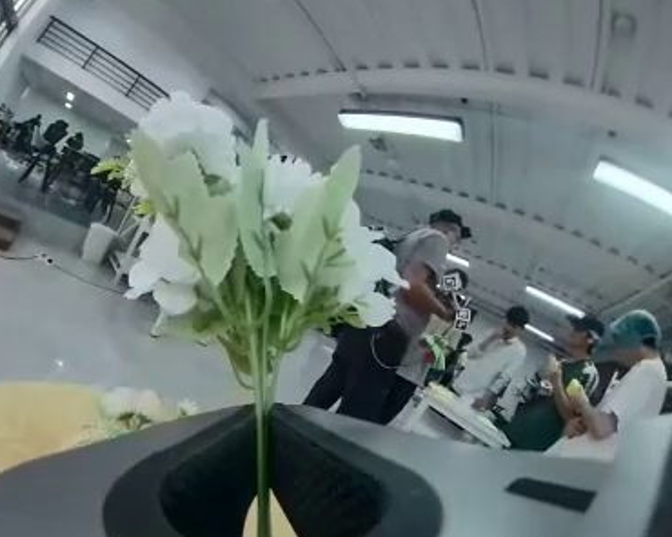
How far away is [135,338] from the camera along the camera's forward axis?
1.558 metres

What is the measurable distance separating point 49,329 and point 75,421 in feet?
5.111

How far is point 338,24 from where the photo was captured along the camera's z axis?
1822mm

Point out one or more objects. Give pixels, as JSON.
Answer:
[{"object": "blooms", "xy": [247, 229]}, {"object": "stem", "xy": [262, 530]}]

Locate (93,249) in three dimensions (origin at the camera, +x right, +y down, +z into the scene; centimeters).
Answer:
(-241.6, -21.5, 206.9)

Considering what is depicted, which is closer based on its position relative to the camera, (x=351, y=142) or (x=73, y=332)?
(x=73, y=332)

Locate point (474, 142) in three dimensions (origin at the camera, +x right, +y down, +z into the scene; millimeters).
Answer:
(1383, -1195, 2524)

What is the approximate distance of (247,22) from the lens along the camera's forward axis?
79.92 inches

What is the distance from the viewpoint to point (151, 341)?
1.658 meters

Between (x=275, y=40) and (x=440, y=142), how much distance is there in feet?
6.398

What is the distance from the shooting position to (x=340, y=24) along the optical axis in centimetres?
182.0

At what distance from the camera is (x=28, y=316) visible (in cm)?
93.1

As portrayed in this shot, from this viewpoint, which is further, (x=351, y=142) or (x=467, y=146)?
(x=351, y=142)

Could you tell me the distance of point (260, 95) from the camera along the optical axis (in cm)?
296.7

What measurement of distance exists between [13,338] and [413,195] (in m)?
4.550

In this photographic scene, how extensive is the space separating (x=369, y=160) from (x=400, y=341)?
3.252 meters

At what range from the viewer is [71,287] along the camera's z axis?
147.7 cm

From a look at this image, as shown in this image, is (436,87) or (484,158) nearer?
(436,87)
